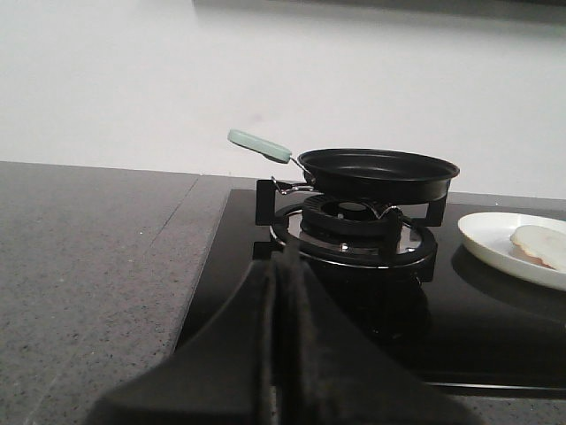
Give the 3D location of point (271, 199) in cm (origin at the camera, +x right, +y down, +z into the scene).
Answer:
(-1.2, 0.7, 45.4)

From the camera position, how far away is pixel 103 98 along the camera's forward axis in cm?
69.7

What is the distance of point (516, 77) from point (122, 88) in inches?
25.00

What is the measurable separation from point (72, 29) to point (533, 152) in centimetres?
77.5

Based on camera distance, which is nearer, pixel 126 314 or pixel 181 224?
pixel 126 314

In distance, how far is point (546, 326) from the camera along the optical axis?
329 millimetres

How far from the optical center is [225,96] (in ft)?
2.31

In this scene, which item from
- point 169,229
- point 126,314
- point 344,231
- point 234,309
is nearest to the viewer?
point 234,309

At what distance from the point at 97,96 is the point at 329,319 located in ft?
2.31

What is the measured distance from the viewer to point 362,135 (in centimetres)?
73.0

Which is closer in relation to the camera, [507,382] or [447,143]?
[507,382]

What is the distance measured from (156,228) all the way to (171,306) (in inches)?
6.72

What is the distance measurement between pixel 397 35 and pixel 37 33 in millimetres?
553

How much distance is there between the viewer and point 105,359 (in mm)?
264

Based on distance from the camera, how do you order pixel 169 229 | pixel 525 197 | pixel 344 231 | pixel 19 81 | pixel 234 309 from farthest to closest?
pixel 525 197
pixel 19 81
pixel 169 229
pixel 344 231
pixel 234 309

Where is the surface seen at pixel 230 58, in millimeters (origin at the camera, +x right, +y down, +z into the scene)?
(-84, -211, 686)

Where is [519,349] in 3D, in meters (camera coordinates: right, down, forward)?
(0.160, 0.106, 0.296)

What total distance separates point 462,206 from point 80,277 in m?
0.52

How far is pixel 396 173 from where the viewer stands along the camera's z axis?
1.647 ft

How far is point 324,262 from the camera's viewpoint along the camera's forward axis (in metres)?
0.40

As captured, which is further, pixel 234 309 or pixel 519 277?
pixel 519 277

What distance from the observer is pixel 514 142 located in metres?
0.74

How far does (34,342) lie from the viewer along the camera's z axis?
0.904 ft
